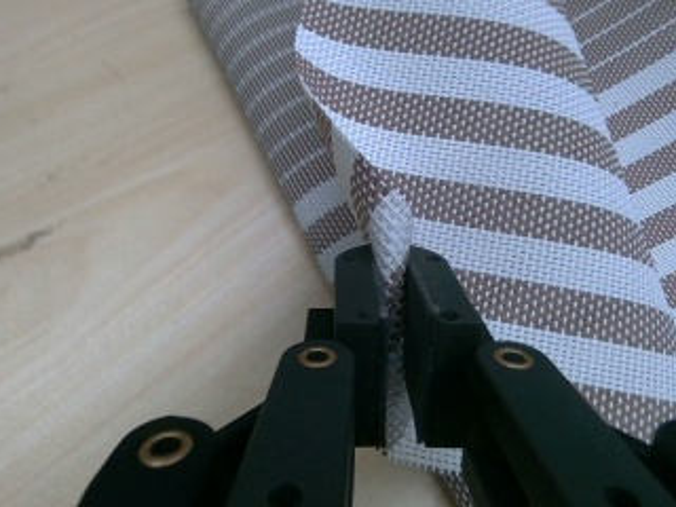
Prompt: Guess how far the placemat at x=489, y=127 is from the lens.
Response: 0.11 metres

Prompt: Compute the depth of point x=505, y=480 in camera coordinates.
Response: 0.06 metres

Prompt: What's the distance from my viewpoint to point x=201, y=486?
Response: 0.05 metres

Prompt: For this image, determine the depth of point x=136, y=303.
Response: 0.16 metres

